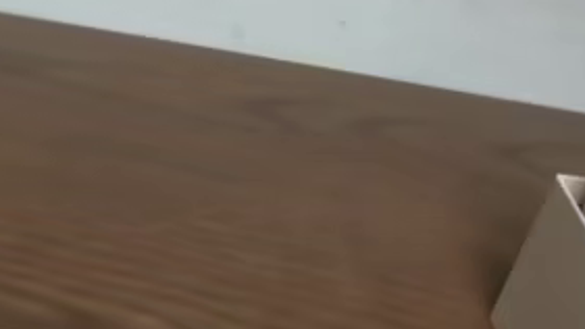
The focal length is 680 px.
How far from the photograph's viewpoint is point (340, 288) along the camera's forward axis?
0.366 metres

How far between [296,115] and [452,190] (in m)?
0.133

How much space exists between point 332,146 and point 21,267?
0.793 feet

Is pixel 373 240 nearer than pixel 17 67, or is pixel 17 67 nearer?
pixel 373 240

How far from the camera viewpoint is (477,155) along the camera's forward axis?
1.719 ft

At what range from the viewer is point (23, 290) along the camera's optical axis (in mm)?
323

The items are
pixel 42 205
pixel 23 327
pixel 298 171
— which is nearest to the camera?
pixel 23 327

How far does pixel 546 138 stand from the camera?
569 mm

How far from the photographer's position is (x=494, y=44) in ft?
1.955

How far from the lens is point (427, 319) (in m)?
0.357

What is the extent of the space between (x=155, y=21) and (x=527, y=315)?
41.4 cm

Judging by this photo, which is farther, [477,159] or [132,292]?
[477,159]

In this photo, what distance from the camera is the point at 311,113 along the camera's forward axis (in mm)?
536

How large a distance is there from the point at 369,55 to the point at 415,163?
0.147 meters

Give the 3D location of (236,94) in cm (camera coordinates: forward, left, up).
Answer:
(54.2, 4.6, 5.6)

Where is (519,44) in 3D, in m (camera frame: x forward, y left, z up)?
(0.595, -0.193, 0.102)

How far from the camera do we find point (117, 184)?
1.350ft

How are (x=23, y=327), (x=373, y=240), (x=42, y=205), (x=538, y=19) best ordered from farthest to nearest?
(x=538, y=19), (x=373, y=240), (x=42, y=205), (x=23, y=327)

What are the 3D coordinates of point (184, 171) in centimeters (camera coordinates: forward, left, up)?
(43.6, 7.1, -0.5)

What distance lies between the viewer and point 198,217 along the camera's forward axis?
1.303 ft

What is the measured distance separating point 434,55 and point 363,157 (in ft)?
0.529

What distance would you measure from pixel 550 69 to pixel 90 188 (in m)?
0.413

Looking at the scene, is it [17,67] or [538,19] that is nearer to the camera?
[17,67]
